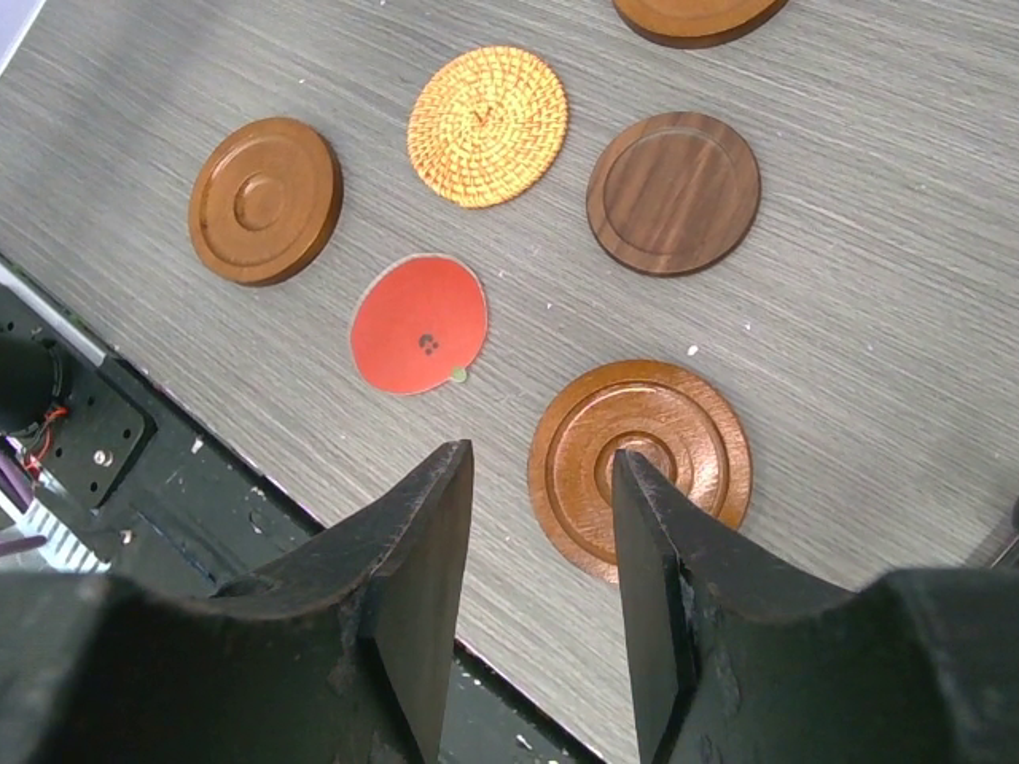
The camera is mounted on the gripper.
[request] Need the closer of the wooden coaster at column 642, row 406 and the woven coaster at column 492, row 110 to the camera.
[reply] Should be the wooden coaster.
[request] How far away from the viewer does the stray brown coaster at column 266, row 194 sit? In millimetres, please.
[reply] 435 mm or so.
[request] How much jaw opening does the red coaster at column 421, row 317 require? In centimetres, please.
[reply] The red coaster at column 421, row 317: about 8.6 cm.
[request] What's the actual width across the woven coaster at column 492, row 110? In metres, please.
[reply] Probably around 0.096 m.
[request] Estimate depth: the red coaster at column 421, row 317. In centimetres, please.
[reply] 39.4 cm or so.
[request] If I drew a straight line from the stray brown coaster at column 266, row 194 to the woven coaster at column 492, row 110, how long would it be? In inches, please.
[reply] Somewhere around 6.2 in.
